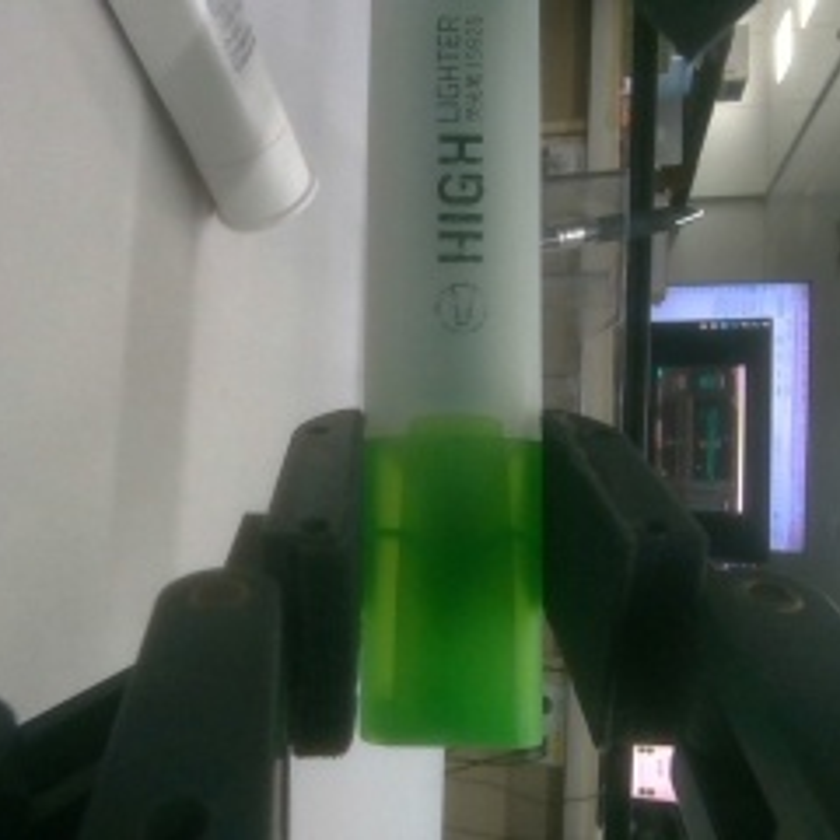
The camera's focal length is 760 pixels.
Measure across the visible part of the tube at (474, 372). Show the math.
Physical span ~ 2.0 cm
Edge pixels: (365, 372), (540, 372)
Span in pixels = 540 - 365 = 175 px
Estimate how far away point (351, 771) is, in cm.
30.8
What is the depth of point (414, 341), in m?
0.084
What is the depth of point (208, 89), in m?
0.158
